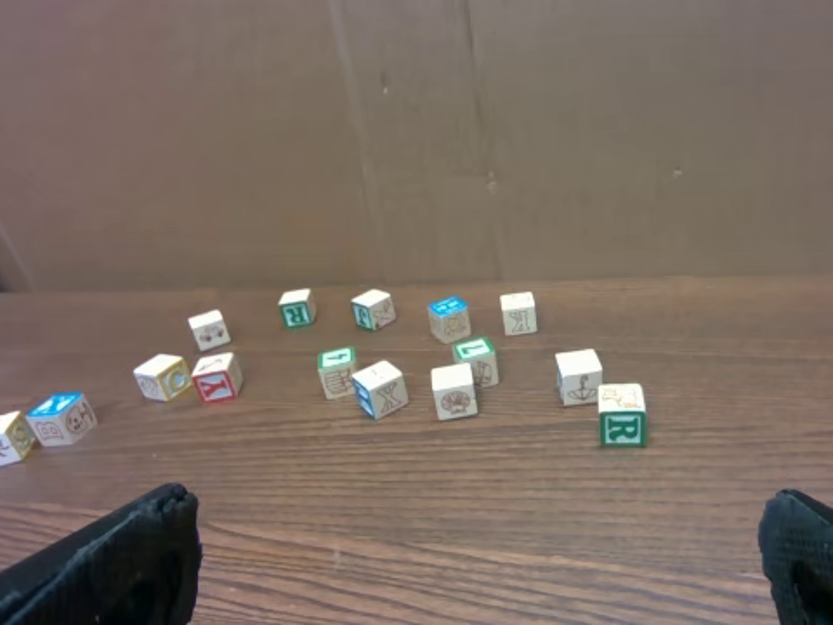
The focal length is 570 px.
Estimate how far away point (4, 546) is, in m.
0.36
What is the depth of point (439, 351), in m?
0.52
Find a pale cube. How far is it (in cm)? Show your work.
Pixel: (453, 381)
Opposite edges: (450, 367), (458, 416)
Apparent size = sqrt((458 - 450)**2 + (416 - 367)**2) = 50 px
True size ~ 3.7 cm
Depth = focal length * true size / apparent size = 570 * 3.7 / 50 = 42.2 cm
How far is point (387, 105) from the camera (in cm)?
59.0
